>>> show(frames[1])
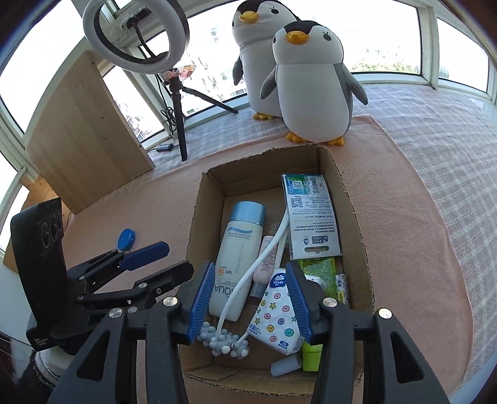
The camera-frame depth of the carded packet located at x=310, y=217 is 207mm.
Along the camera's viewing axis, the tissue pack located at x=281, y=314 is 153mm out.
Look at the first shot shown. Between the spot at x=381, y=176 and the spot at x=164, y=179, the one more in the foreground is the spot at x=381, y=176.
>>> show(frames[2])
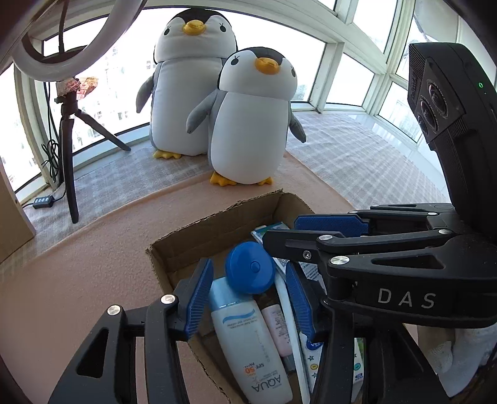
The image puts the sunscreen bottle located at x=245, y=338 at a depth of 137mm.
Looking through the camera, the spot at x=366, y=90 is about 915mm away.
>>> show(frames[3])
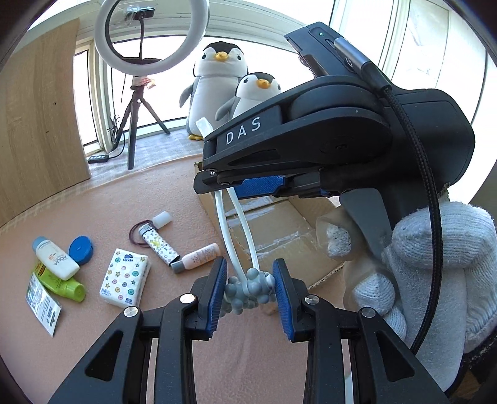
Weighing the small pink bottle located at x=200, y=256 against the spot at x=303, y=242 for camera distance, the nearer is the small pink bottle located at x=200, y=256.
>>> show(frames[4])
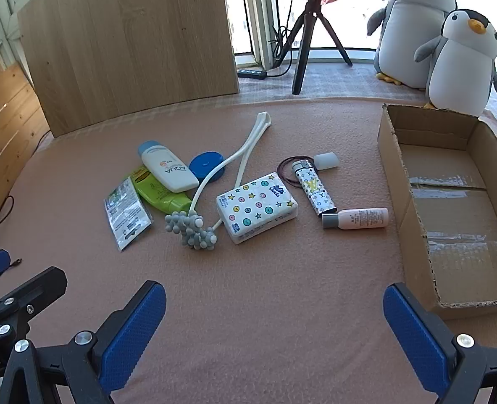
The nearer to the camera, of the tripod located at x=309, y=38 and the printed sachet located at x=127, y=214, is the printed sachet.
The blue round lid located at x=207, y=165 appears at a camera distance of 339mm.
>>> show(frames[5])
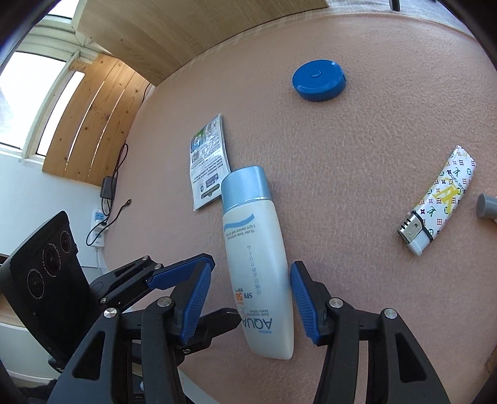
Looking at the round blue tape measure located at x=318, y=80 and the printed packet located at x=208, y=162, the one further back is the printed packet.
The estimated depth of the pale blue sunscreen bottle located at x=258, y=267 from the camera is 108mm.
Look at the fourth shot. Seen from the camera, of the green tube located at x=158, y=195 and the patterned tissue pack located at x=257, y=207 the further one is the green tube.
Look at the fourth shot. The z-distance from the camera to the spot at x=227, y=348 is 206mm.
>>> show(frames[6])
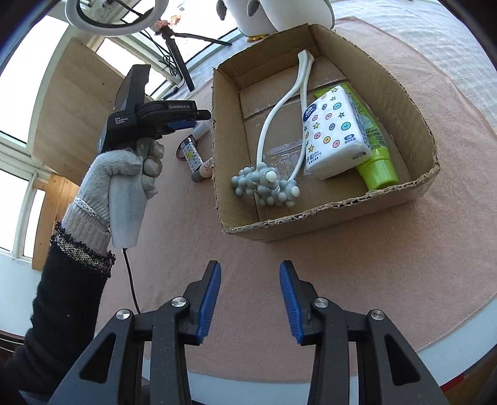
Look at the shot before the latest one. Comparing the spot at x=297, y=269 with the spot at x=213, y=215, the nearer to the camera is the spot at x=297, y=269.
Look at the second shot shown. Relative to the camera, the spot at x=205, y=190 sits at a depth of 289mm.
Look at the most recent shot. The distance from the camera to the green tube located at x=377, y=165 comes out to 116mm.
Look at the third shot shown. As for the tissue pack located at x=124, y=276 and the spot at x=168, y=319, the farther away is the tissue pack located at x=124, y=276.
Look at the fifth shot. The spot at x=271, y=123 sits 164mm from the camera.
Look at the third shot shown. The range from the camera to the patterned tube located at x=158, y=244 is 252mm.
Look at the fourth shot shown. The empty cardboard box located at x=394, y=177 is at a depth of 252mm.
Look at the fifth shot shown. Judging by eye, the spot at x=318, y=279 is 120mm from the camera.
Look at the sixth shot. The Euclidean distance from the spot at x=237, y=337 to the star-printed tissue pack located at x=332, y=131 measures 215mm.
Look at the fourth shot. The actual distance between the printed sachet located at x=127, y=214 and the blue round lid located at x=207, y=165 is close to 124mm.
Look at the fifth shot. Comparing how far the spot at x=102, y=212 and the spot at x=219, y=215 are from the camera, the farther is the spot at x=102, y=212.
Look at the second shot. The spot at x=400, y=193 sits 410mm from the camera.
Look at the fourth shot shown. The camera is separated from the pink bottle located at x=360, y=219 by 244mm.
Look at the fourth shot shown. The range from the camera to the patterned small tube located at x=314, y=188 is 286mm.
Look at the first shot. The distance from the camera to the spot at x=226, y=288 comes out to 195mm.
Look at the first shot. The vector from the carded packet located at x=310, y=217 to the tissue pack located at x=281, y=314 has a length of 108mm.
